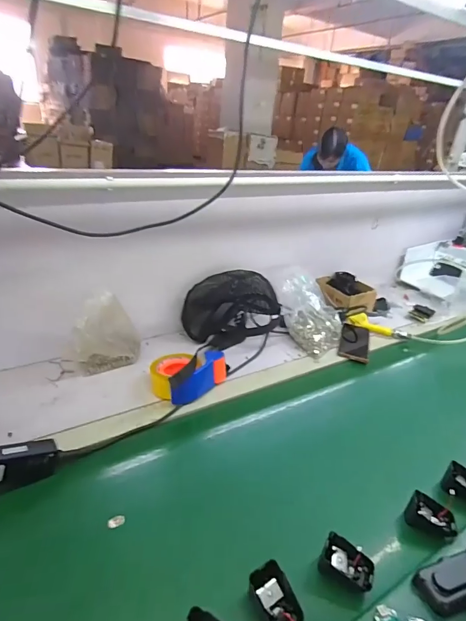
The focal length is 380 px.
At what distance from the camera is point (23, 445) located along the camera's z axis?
1.849 ft

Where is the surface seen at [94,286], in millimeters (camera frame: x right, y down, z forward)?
(-325, -56, 886)

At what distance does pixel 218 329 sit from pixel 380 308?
1.840 feet

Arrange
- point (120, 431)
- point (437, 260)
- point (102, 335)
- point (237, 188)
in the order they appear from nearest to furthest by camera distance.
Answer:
point (120, 431) → point (102, 335) → point (237, 188) → point (437, 260)

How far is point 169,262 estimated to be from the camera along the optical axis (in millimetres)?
1000

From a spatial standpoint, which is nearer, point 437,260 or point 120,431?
point 120,431

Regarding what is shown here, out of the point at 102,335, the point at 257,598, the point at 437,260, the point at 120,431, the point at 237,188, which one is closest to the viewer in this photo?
the point at 257,598

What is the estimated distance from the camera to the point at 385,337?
107.7 centimetres

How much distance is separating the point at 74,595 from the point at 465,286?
1.31 m

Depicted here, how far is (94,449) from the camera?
2.096ft

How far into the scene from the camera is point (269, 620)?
0.44m

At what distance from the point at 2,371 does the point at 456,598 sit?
2.665 ft

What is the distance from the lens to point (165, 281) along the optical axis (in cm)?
100.1

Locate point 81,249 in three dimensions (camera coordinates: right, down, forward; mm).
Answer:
(-338, -136, 842)

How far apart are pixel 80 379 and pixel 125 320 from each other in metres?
0.15

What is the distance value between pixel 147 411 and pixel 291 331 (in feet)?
1.47

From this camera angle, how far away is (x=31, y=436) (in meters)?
0.67

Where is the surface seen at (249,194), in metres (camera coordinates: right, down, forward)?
(0.048, -0.332, 1.077)

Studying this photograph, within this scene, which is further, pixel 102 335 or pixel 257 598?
pixel 102 335

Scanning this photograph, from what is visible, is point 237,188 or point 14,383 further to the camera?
point 237,188

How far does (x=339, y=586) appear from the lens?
50.3 centimetres

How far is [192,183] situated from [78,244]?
288mm

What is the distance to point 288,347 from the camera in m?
0.98
